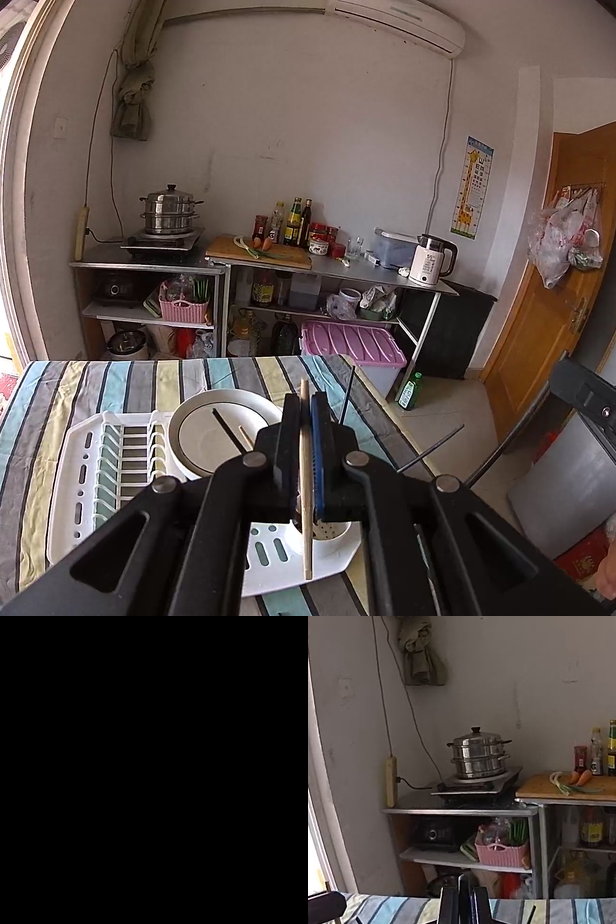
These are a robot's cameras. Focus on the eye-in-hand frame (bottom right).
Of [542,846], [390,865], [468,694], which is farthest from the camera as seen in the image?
[468,694]

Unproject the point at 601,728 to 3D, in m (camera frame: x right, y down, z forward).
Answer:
(0.670, -0.217, 1.469)

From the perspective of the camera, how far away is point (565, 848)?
1.475 meters

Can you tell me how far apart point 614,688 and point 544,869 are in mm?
910

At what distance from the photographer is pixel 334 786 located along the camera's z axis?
4.220 feet

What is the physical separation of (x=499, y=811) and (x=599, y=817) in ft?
1.783

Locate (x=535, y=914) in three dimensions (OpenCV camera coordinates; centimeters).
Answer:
(14.1, 27.0, 56.2)

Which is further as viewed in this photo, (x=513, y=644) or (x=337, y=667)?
(x=513, y=644)

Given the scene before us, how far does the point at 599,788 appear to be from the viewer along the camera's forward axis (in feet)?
4.000

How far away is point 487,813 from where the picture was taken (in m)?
1.267

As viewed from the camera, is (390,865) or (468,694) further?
(468,694)

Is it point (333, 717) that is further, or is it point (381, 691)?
point (381, 691)

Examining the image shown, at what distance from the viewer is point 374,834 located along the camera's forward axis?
1472mm

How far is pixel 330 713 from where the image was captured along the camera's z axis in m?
1.279

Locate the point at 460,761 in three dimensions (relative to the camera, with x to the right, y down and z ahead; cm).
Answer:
(-1.0, -3.9, 148.9)

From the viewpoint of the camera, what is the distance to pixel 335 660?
1293 millimetres

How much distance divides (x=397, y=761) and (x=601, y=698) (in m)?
1.054

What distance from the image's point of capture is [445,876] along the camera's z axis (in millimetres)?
1676

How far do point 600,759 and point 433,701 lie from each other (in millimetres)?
966

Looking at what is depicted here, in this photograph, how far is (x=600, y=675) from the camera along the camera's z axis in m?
1.429

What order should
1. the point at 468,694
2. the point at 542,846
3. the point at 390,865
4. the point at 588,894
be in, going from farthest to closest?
the point at 468,694 → the point at 390,865 → the point at 588,894 → the point at 542,846

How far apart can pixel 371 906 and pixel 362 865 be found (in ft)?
2.571

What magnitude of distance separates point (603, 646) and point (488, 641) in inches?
23.26
